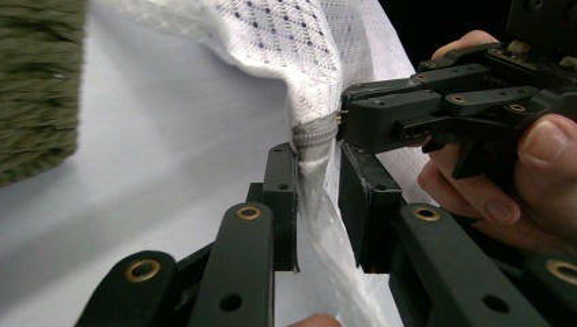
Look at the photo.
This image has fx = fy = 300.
[request] Say which is nearer to the lens: the point at column 418, row 124 or the point at column 174, row 90.
[reply] point at column 418, row 124
[request] Looking at this photo, would you say the point at column 486, row 191 is nearer to the camera than the point at column 525, row 311?
[reply] nope
[request] Between the point at column 259, row 149 and the point at column 343, row 273, which is at greater depth?
[reply] point at column 259, row 149
[request] For this image, determine the depth of the point at column 325, row 297. (Unit: cm) No need to be exact.
[reply] 14
